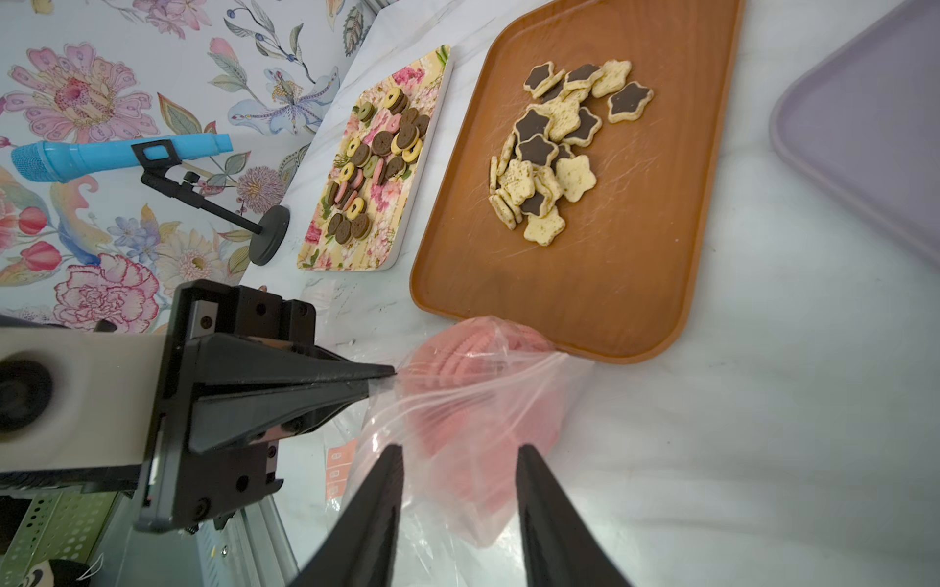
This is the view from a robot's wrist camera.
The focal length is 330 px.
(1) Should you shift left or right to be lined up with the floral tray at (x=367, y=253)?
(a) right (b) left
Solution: (b)
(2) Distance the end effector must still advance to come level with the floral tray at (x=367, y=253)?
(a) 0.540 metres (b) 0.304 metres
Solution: (b)
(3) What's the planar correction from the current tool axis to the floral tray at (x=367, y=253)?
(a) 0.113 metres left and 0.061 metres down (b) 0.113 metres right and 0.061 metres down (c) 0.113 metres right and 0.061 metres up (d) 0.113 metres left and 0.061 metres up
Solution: (a)
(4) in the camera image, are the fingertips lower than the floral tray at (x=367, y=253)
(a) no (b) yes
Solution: (b)
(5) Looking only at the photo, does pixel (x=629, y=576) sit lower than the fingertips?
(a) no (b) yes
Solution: (b)
